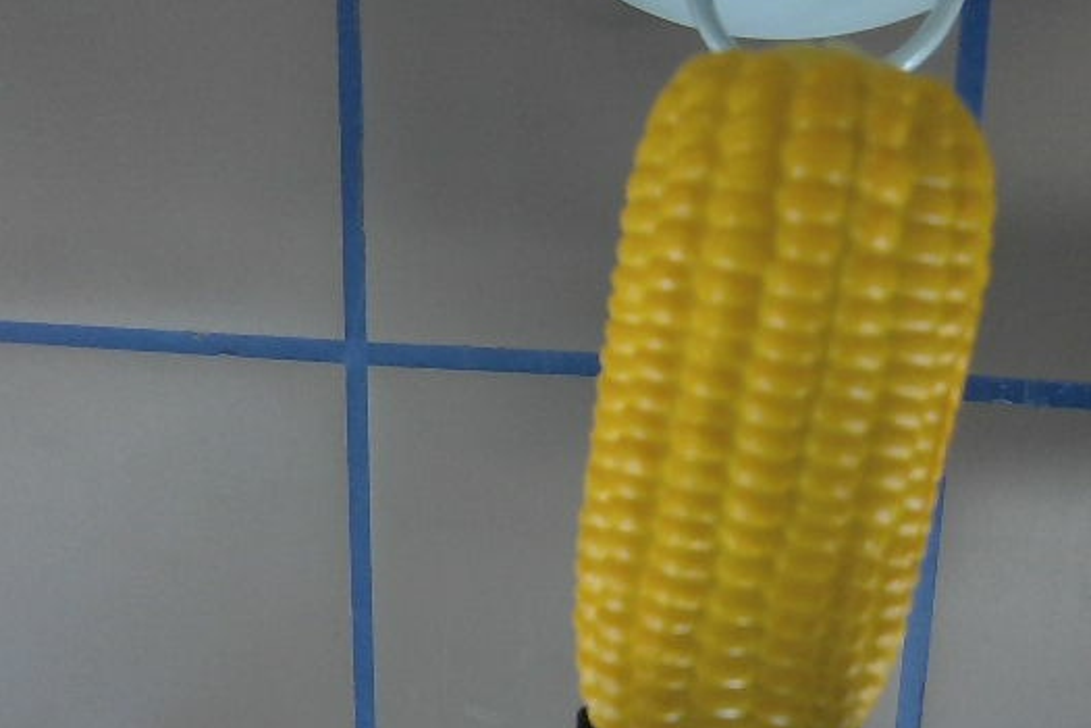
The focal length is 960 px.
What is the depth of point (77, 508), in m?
0.44
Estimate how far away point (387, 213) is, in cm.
39.2
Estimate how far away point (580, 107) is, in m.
0.37
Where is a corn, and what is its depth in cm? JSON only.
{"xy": [803, 269], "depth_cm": 11.8}
